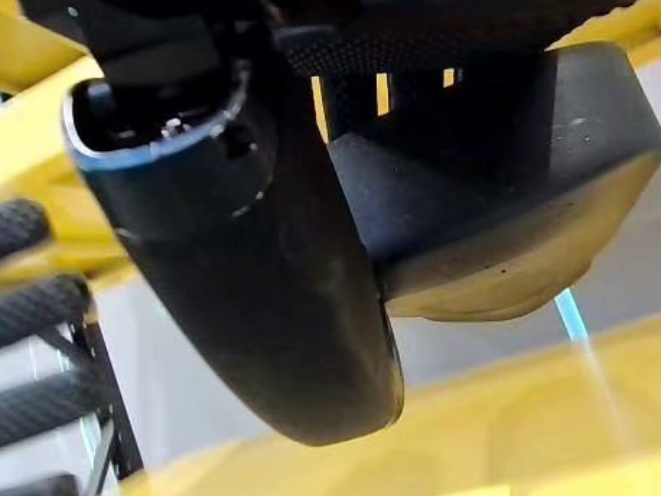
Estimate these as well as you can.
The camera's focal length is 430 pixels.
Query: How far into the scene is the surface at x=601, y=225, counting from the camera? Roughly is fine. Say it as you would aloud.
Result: eighty-four millimetres
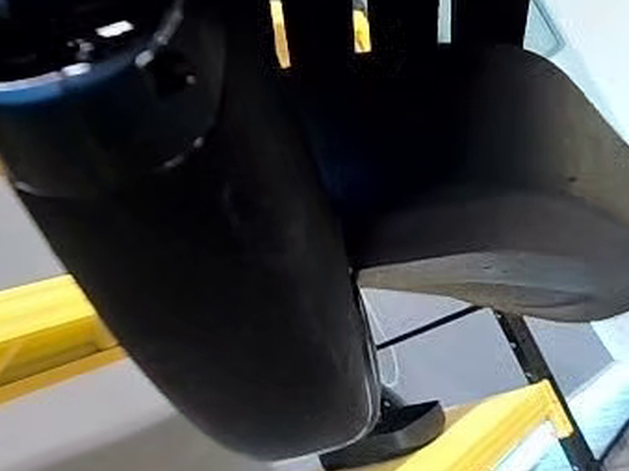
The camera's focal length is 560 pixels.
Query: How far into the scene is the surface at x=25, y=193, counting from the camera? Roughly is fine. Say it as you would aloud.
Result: sixty-four millimetres
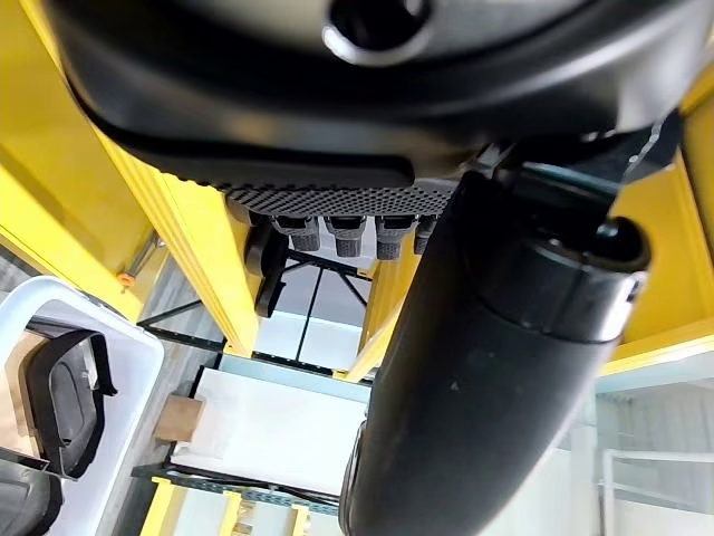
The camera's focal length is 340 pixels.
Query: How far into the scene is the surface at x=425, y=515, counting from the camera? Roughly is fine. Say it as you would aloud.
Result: eighty-two millimetres
